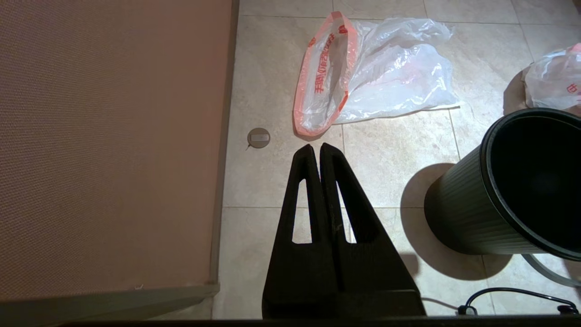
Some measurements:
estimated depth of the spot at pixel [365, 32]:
31.5 inches
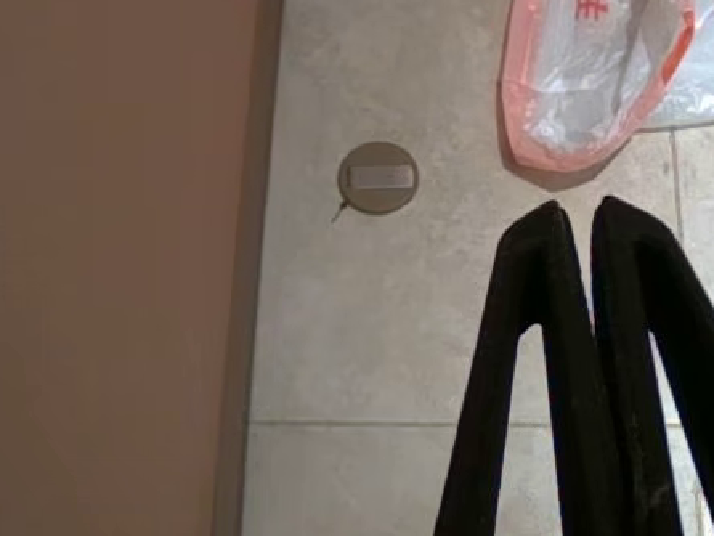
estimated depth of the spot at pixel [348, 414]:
27.7 inches
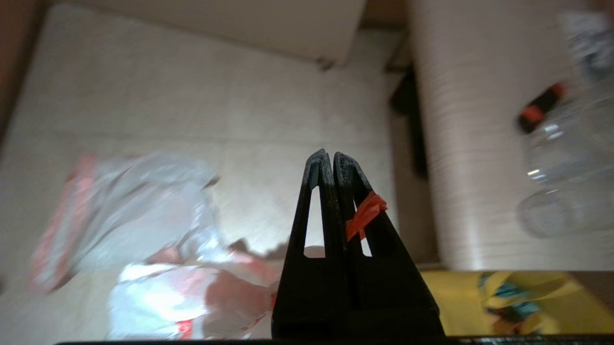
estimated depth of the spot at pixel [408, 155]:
40.0 inches
